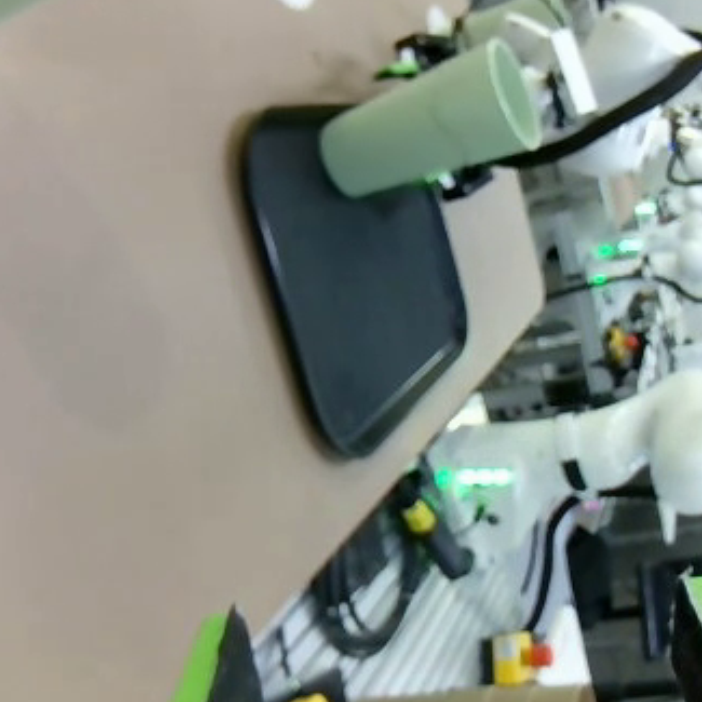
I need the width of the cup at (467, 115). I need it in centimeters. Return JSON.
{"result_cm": 7.4}

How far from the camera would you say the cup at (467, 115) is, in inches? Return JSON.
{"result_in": 21.8}

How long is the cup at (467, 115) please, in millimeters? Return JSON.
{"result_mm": 171}

